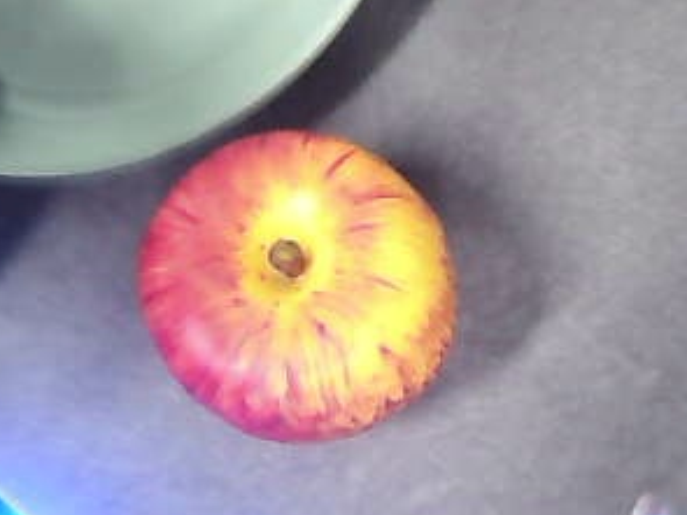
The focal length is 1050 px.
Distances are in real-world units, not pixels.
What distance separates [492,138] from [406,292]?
82 mm

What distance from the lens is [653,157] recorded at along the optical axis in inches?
10.86

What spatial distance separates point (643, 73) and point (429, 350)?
105 millimetres

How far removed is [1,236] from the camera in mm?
302

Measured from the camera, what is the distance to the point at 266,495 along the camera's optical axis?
27.6 cm

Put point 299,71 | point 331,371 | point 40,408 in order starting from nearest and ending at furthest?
point 331,371, point 299,71, point 40,408

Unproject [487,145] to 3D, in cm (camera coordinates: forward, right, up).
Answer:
(28.4, 3.8, 2.9)

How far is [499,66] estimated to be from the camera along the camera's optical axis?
0.29m

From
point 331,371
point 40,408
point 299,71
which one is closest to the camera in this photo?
point 331,371

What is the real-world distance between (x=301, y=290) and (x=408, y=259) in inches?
0.92

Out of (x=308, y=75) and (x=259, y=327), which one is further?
(x=308, y=75)

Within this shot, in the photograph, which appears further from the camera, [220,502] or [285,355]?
[220,502]

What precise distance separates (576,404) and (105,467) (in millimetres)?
127

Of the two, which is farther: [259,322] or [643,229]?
[643,229]

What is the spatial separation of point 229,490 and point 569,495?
8.8 cm

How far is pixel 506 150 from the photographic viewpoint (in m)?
0.28

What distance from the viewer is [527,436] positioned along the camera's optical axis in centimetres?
26.8

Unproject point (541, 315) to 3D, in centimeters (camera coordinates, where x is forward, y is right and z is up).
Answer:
(27.3, 5.1, -1.5)

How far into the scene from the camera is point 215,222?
0.23 meters

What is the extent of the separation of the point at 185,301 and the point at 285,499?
0.08 meters

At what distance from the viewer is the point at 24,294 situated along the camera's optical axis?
0.977 ft

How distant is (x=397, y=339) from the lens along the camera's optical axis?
216 mm

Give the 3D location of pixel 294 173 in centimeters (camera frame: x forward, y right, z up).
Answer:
(22.7, -1.1, 1.8)
